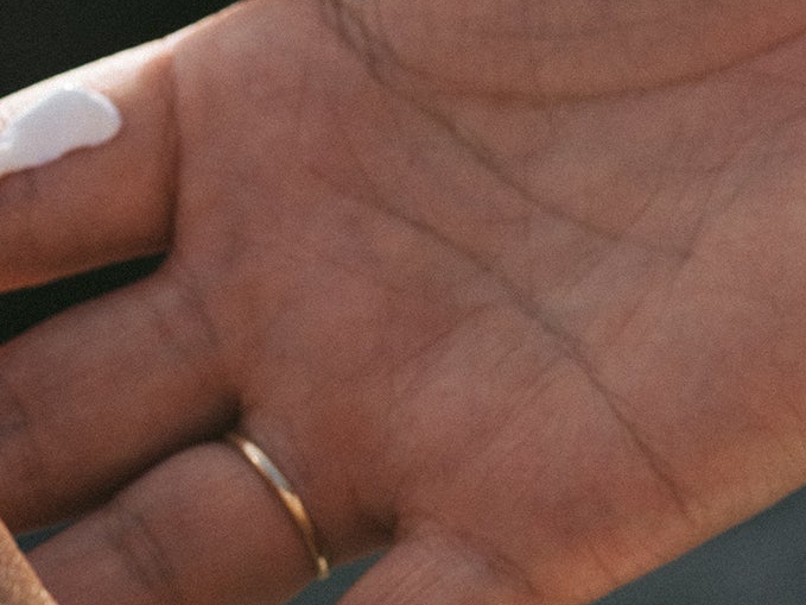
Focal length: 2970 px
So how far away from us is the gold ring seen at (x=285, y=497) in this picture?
Roughly 34.1 cm.

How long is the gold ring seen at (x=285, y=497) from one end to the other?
Roughly 1.9 cm.

